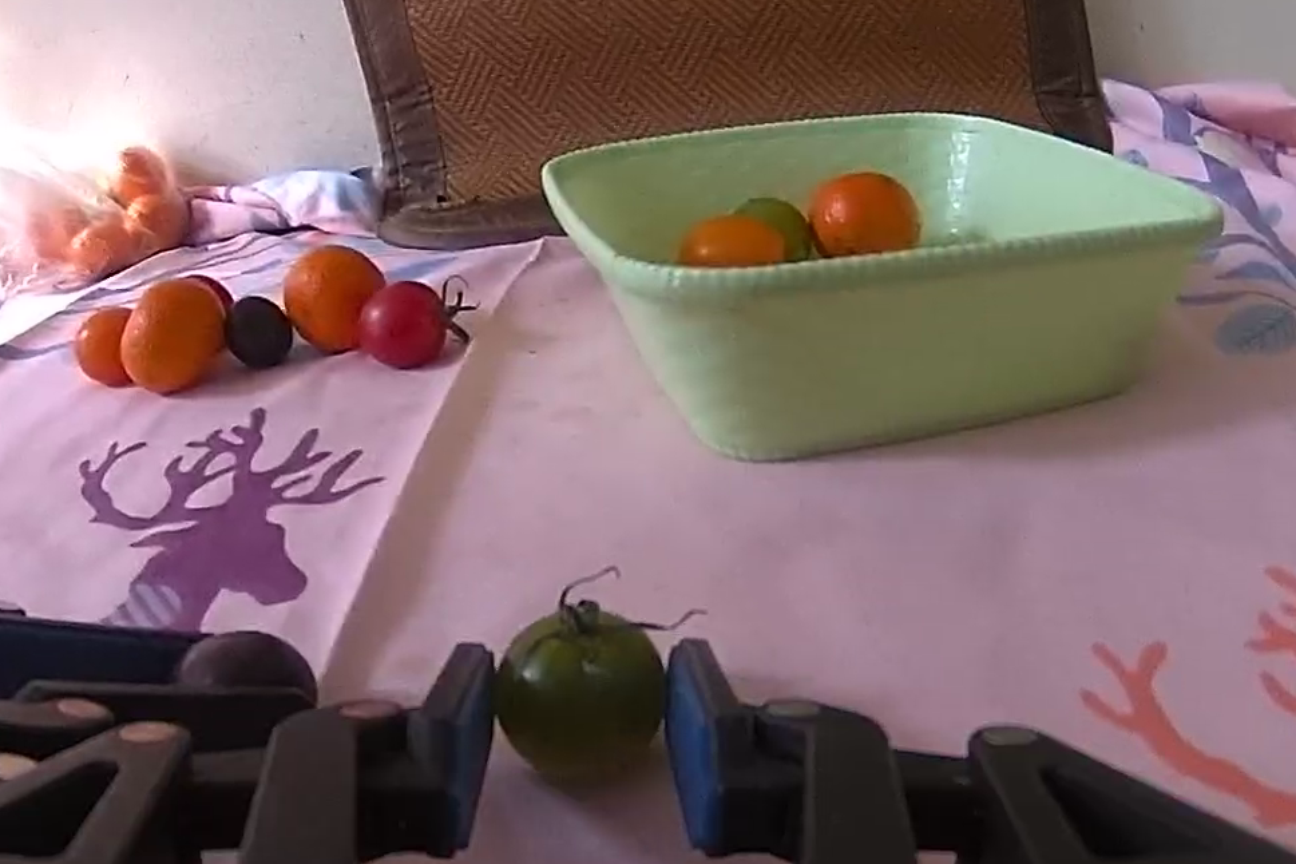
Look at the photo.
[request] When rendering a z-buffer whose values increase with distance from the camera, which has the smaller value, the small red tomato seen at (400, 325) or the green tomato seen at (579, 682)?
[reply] The green tomato.
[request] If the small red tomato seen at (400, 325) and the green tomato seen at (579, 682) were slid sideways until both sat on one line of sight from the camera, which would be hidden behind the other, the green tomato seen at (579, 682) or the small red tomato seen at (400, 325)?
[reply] The small red tomato.
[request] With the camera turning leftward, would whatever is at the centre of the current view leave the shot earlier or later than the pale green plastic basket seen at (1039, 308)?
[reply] Later.
